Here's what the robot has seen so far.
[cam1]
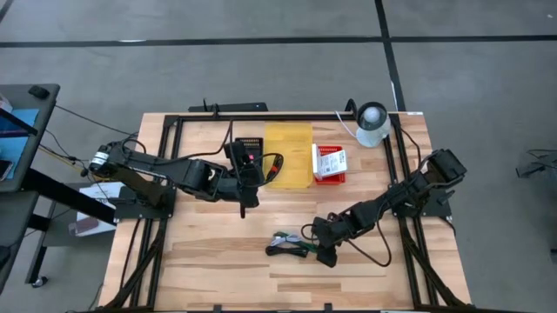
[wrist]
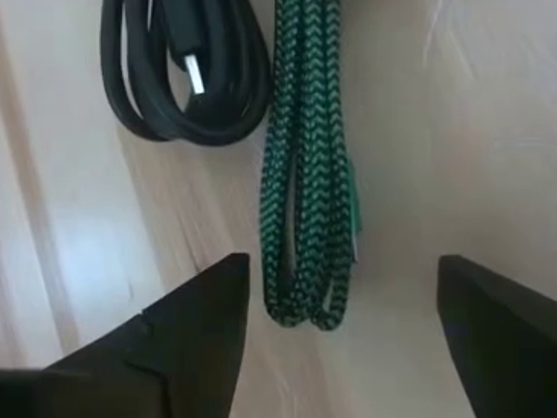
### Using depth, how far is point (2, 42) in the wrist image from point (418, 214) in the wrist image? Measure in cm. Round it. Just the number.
14

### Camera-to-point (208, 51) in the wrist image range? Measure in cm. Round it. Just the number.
11

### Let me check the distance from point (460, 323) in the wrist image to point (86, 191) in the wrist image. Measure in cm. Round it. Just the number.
11

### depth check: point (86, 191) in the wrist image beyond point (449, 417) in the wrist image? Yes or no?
yes

